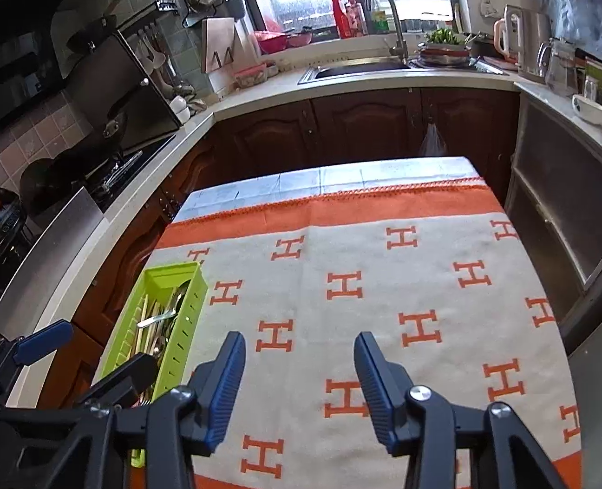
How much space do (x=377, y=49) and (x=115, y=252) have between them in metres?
1.353

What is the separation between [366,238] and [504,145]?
84.3cm

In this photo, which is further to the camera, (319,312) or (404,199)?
(404,199)

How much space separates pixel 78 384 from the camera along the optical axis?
0.362 m

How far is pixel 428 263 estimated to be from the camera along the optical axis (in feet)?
1.171

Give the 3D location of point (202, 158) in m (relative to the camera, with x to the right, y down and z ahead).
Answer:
(-0.322, -0.286, 0.866)

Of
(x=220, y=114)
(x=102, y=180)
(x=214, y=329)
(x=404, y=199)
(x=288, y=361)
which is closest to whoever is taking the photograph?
(x=288, y=361)

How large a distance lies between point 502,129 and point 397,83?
423mm

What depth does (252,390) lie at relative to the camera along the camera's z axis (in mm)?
288

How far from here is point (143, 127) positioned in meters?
0.881

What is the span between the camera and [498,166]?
868 millimetres

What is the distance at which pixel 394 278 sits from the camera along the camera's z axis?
35.4 cm

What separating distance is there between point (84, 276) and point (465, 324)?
606mm

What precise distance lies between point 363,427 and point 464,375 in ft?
0.394

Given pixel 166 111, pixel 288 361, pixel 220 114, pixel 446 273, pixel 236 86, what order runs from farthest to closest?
pixel 236 86 > pixel 220 114 > pixel 166 111 > pixel 446 273 > pixel 288 361

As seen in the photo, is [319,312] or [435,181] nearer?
[319,312]

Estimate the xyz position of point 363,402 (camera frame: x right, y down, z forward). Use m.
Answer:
(0.064, 0.159, 0.251)

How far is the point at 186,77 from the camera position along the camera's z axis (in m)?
0.966

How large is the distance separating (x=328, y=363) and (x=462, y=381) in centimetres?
15.0

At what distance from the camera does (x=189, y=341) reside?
35.0cm

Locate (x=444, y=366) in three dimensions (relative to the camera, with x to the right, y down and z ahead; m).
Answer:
(0.153, 0.127, 0.254)

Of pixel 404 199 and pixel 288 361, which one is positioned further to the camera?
pixel 404 199

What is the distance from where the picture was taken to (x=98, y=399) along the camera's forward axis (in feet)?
0.283
